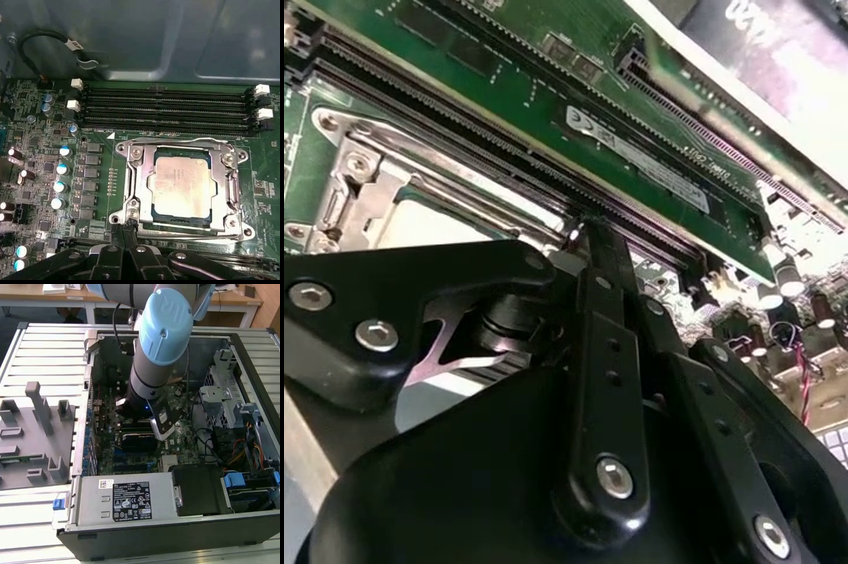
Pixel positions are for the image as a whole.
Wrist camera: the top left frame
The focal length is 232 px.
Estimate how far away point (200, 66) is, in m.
0.183
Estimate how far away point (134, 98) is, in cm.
20.2
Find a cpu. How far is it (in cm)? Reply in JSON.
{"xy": [180, 187], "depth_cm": 16.9}
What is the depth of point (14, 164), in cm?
19.5
